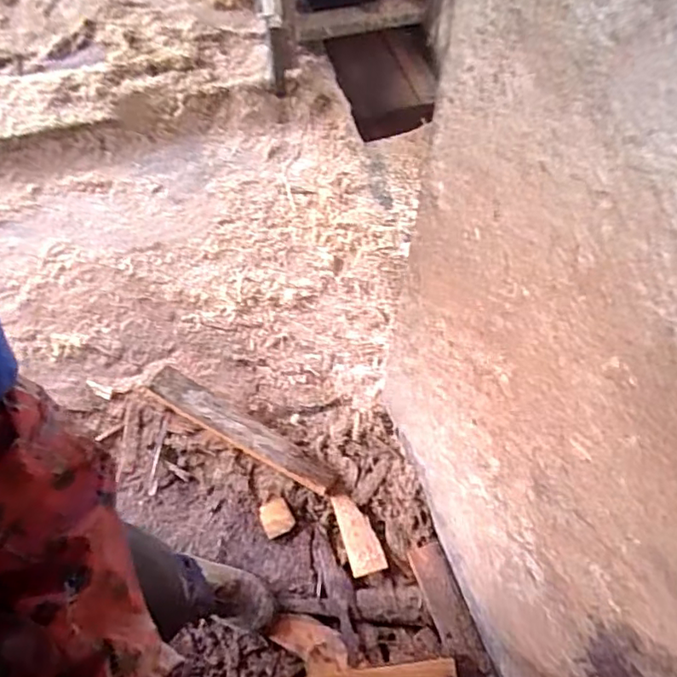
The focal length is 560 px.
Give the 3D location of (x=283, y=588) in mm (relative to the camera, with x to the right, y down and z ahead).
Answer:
(-119, 542, 1215)

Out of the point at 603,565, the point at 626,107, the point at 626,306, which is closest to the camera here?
the point at 626,107

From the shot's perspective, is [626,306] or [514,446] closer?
[626,306]

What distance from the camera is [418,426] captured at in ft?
3.594

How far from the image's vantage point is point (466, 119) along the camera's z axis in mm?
564

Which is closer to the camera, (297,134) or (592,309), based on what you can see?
(592,309)

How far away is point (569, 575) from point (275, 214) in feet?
4.656

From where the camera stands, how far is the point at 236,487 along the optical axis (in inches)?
51.83

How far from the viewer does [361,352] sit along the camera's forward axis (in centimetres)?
149.0

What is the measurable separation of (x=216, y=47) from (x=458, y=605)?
6.706 ft

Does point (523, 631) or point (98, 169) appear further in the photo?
point (98, 169)

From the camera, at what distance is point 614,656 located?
0.585 metres

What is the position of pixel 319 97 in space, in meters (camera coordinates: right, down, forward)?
(-0.070, -0.918, 2.116)

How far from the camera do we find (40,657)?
0.322 metres

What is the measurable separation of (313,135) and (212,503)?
1.377 metres

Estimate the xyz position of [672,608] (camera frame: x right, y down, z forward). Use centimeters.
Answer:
(28.2, 22.8, 46.0)

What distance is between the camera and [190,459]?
53.14 inches

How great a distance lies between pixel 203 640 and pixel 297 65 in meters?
1.925

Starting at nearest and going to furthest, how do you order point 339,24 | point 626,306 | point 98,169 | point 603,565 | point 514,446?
point 626,306
point 603,565
point 514,446
point 98,169
point 339,24

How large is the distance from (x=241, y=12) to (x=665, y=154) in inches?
94.04

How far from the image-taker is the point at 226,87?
79.66 inches

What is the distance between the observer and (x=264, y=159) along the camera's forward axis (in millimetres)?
1957

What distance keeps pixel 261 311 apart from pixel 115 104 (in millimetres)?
943
